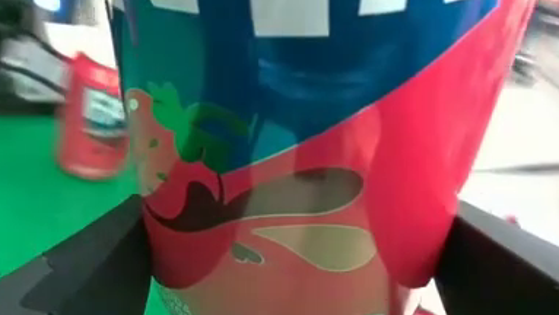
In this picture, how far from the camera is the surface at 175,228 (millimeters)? 81 mm.
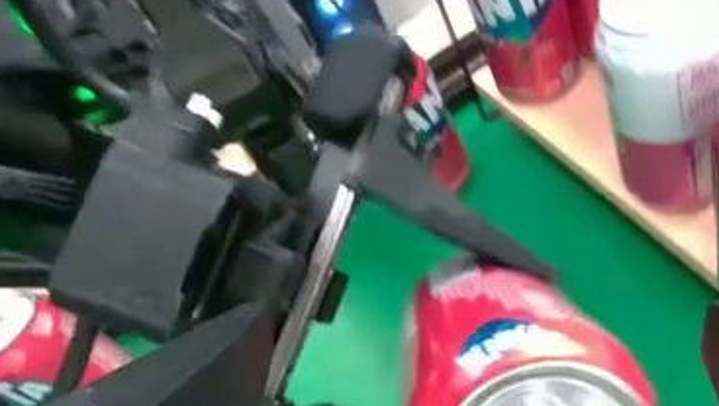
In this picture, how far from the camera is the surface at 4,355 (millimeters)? 402 mm.
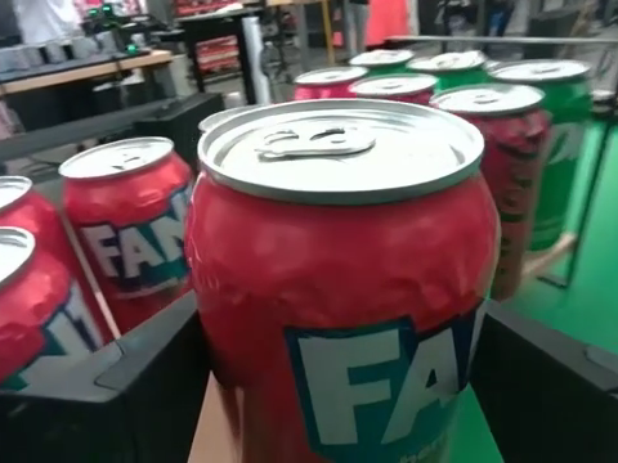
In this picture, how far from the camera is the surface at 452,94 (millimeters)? 233 mm.
